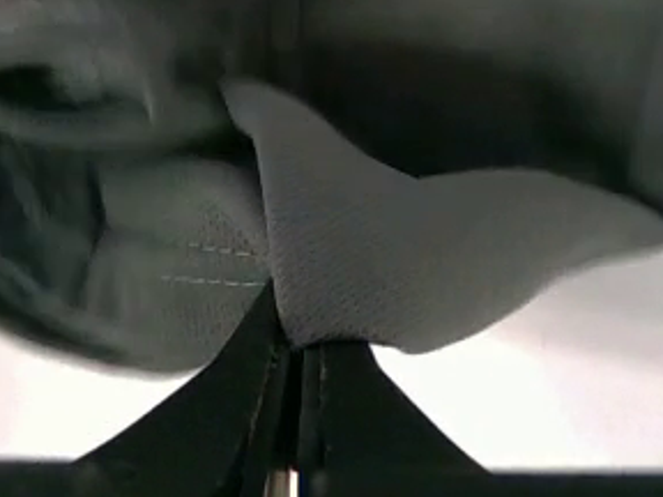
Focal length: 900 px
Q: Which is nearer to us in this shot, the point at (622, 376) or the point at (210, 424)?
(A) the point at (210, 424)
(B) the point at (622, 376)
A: (A) the point at (210, 424)
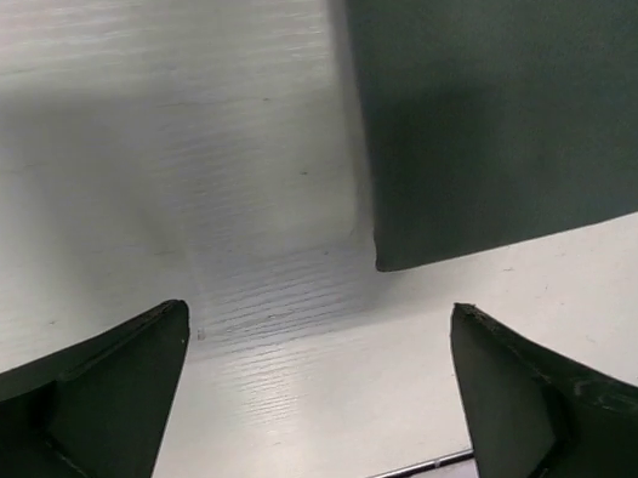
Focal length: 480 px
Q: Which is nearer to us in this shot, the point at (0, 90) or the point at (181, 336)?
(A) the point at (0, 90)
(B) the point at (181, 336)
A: (A) the point at (0, 90)
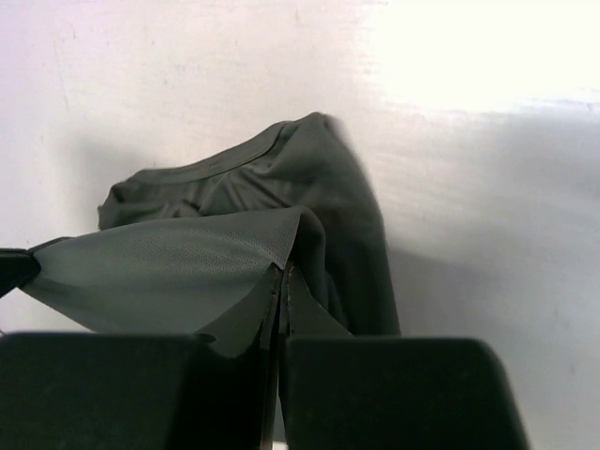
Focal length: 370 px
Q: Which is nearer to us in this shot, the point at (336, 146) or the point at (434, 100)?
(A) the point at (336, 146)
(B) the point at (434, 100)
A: (B) the point at (434, 100)
